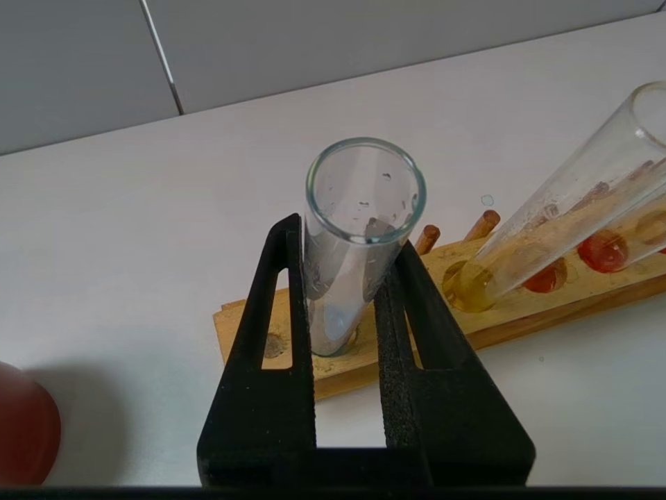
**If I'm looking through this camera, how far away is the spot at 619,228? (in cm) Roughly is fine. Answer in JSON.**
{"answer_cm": 19}

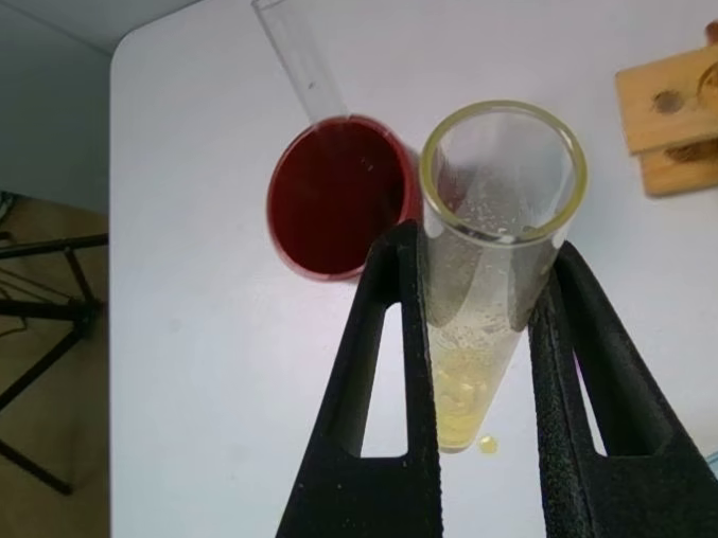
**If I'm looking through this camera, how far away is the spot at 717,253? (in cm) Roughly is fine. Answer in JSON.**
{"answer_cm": 33}

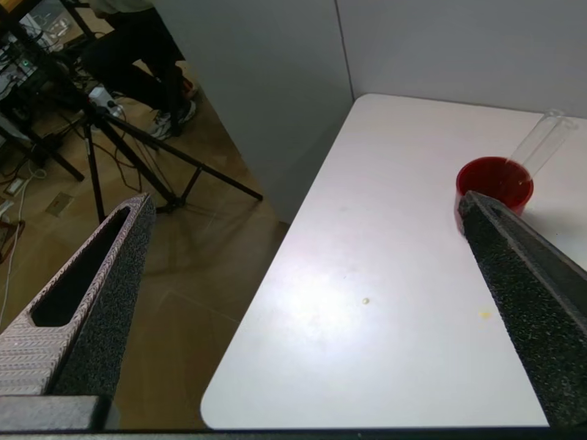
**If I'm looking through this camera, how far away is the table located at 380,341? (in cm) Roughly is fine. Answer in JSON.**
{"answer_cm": 50}

